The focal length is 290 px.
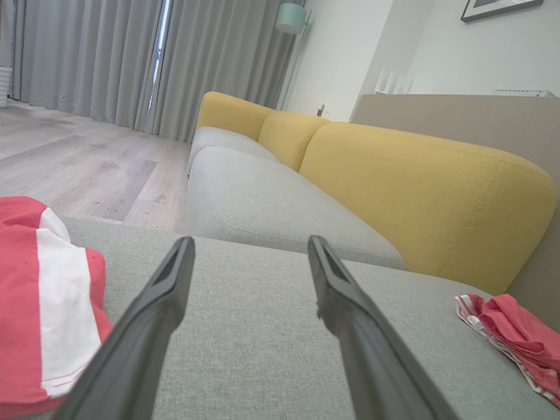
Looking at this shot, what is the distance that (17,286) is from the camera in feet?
0.588

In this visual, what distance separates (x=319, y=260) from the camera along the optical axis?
0.094 m

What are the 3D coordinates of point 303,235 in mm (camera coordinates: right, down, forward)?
(53, 61, 685)

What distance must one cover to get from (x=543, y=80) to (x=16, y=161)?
2452 mm

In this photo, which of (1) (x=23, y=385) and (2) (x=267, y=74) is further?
(2) (x=267, y=74)

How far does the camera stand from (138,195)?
1.439 metres

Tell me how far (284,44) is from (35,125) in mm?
2747

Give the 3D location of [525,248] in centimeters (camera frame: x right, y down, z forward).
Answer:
(66.4, 10.6, 81.5)

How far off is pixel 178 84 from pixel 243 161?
257.2 centimetres

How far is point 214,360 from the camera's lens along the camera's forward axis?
0.713 ft

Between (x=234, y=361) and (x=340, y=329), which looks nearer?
(x=340, y=329)

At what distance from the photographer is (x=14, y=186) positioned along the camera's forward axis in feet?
3.598

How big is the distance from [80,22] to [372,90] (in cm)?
304.5

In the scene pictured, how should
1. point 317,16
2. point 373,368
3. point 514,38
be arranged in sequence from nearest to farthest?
point 373,368 < point 514,38 < point 317,16

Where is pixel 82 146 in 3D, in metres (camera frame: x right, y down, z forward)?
(-1.474, -0.483, 1.987)

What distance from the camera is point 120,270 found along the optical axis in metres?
0.281

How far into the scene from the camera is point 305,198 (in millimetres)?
922

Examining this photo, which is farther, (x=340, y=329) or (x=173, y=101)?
(x=173, y=101)

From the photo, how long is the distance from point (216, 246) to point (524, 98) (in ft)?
3.703

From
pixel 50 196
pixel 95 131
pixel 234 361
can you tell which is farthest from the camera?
pixel 95 131

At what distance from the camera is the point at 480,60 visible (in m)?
1.501

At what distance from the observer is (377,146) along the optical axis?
1.144 meters

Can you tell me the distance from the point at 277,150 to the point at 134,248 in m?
1.872
